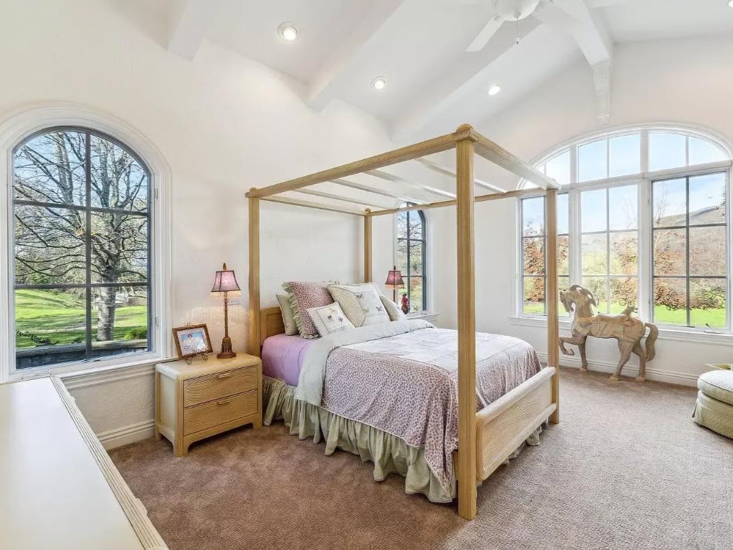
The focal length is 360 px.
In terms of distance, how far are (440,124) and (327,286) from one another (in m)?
2.92

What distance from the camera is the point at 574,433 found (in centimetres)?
267

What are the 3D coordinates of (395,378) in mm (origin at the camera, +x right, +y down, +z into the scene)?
(173, 611, 2148)

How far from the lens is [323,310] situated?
3061mm

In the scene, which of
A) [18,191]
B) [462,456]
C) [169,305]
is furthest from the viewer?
[169,305]

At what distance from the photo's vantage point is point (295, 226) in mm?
3731

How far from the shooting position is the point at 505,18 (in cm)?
238

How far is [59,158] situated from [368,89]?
290 cm

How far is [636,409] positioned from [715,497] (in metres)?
1.28

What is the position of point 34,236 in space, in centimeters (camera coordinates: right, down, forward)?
(-210, -24, 237)

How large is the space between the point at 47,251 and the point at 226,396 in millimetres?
1489

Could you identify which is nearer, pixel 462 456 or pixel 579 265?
pixel 462 456

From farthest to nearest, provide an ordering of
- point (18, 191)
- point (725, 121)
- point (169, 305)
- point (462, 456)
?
1. point (725, 121)
2. point (169, 305)
3. point (18, 191)
4. point (462, 456)

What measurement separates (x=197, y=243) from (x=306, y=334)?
1150 millimetres

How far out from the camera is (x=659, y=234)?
3908mm

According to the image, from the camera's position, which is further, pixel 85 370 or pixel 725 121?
pixel 725 121

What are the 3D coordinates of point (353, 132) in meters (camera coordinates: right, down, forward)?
(-0.15, -1.67, 4.26)

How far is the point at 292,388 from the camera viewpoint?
2.87 metres

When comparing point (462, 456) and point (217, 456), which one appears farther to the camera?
point (217, 456)

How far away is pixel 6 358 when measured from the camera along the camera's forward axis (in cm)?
224

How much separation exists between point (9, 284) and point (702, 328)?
5844 millimetres

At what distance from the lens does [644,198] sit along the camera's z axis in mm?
3955

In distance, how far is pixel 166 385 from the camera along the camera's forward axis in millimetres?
2598
